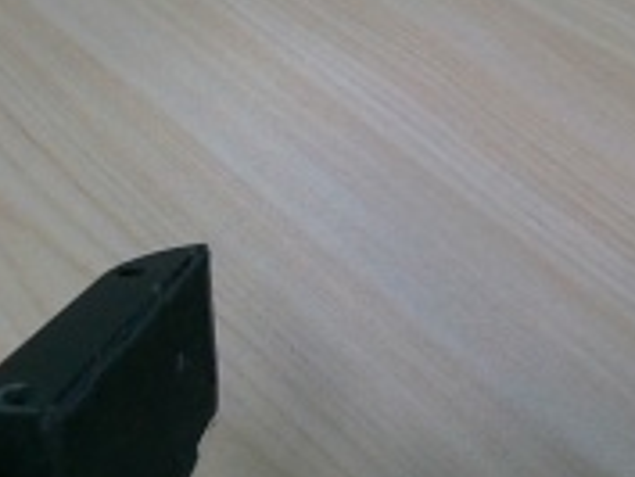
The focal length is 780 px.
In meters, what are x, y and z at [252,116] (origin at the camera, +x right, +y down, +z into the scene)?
(-0.013, -0.026, 0.169)

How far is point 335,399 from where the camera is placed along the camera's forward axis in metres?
0.134

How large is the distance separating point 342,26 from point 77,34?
0.060m

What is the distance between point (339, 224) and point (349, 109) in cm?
2.9

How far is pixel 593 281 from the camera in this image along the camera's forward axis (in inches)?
5.57

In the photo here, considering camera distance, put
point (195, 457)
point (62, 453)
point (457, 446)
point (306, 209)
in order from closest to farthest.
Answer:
point (62, 453), point (195, 457), point (457, 446), point (306, 209)

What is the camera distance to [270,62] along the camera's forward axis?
177 millimetres

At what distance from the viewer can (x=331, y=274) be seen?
0.147m

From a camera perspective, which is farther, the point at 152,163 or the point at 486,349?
the point at 152,163

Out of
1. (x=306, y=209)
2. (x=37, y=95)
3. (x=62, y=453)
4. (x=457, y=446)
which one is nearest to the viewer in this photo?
(x=62, y=453)

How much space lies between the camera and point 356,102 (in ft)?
0.555

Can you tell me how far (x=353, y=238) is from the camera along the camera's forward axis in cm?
15.1

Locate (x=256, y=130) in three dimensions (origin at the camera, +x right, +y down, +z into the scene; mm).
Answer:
(-12, -23, 167)

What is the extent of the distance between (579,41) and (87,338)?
139 millimetres

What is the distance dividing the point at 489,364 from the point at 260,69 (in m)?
0.084

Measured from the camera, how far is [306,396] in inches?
5.31

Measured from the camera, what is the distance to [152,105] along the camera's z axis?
17.2 cm

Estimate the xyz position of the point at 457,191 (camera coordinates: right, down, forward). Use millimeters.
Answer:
(28, -9, 155)

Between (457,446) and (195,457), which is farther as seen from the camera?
(457,446)

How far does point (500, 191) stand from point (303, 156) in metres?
0.041

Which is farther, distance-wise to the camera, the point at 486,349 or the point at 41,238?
the point at 41,238

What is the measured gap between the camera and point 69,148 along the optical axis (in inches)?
6.59

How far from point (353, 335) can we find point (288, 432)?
20mm
